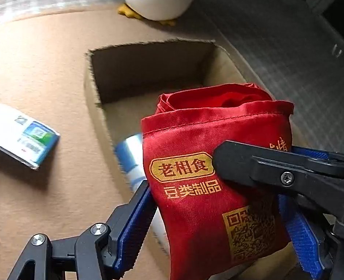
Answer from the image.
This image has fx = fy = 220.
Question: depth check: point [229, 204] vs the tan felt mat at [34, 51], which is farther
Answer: The tan felt mat at [34, 51].

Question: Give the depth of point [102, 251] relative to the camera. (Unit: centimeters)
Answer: Approximately 7.4cm.

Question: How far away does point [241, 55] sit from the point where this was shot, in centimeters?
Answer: Approximately 39.6cm.

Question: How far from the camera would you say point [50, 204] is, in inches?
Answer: Approximately 7.0in.

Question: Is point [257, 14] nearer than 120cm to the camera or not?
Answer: Yes.

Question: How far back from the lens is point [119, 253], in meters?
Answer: Approximately 0.073m.

